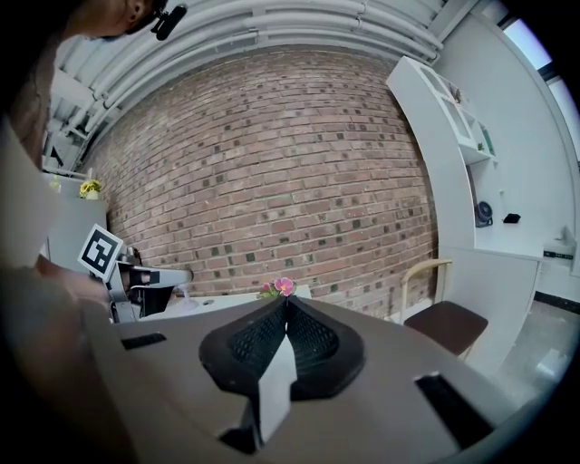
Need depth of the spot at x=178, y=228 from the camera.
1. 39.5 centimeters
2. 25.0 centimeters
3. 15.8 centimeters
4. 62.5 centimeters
4.
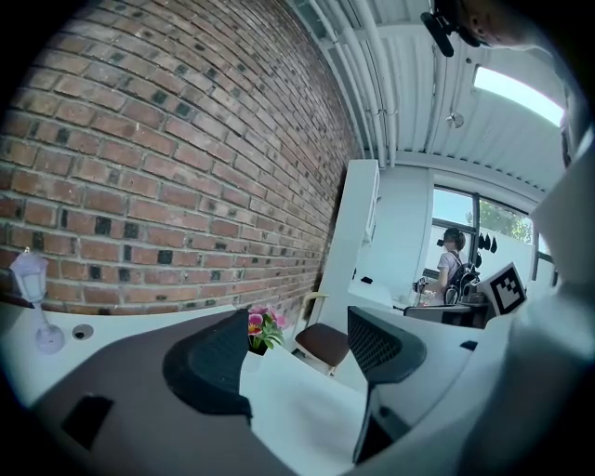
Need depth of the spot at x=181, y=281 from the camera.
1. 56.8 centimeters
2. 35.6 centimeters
2.
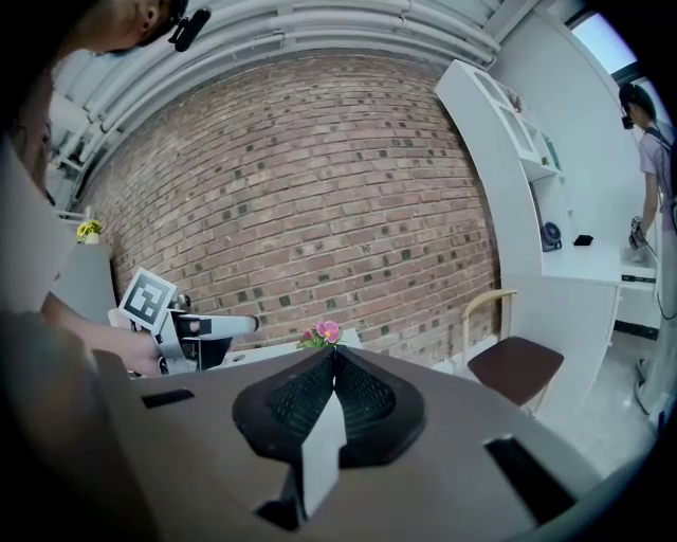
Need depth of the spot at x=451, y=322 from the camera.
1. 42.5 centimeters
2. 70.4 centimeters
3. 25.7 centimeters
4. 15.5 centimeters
2.
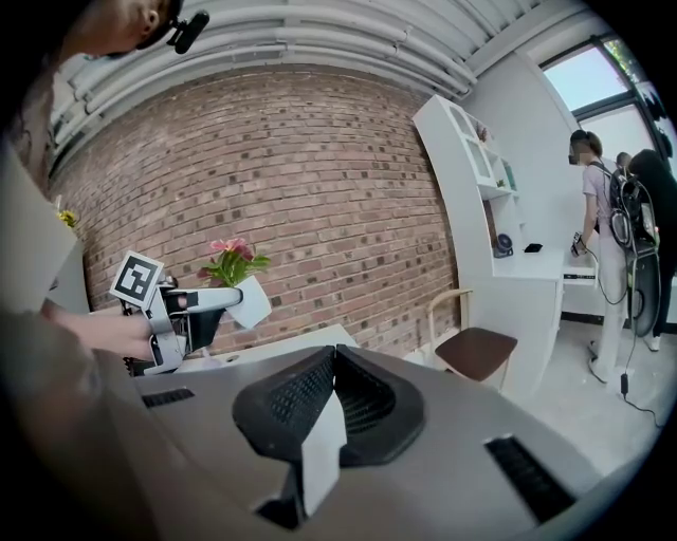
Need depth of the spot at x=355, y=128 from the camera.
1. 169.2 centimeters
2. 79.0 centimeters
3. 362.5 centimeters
2.
